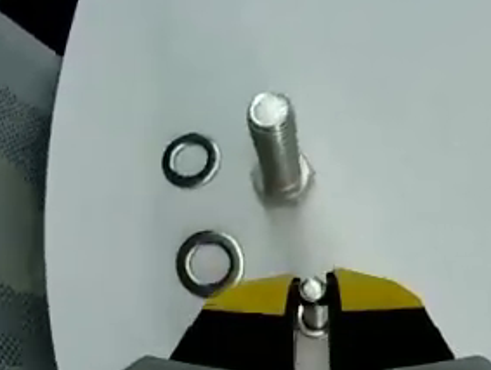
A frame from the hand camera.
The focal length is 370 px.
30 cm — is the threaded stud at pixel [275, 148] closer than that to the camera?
Yes.
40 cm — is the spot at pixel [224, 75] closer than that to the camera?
Yes.
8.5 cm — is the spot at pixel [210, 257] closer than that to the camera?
No.
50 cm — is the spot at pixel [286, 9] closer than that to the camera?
Yes.
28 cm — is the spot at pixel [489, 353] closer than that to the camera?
Yes.
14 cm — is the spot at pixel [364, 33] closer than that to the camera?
No.
